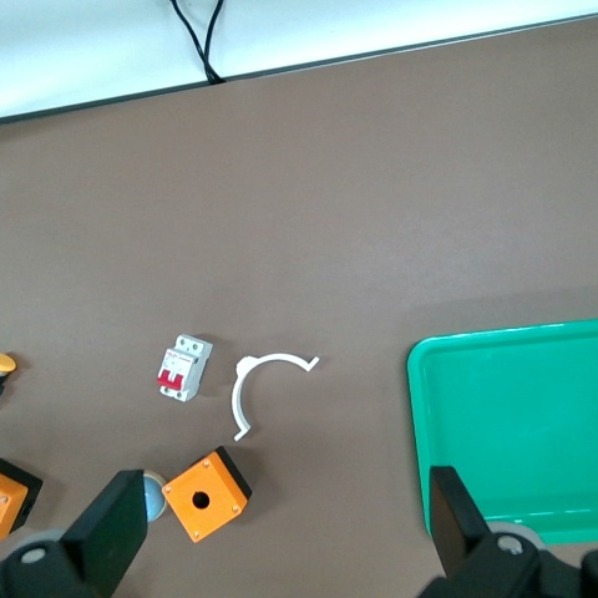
Please say whether the orange box at x=207, y=497 appears left or right of the green tray at x=563, y=422 in the photo.
Options: right | left
left
Hey, can you tell me if the orange box at x=207, y=497 is narrower than 20 cm?
Options: No | Yes
Yes
